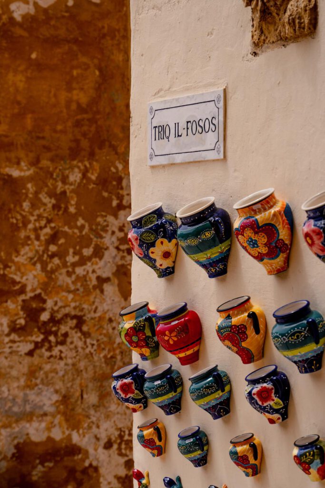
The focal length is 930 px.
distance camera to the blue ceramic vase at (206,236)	2.35 meters
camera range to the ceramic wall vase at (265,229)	2.20 meters
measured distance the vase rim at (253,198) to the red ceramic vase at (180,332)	0.43 meters
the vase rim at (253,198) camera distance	2.30 meters
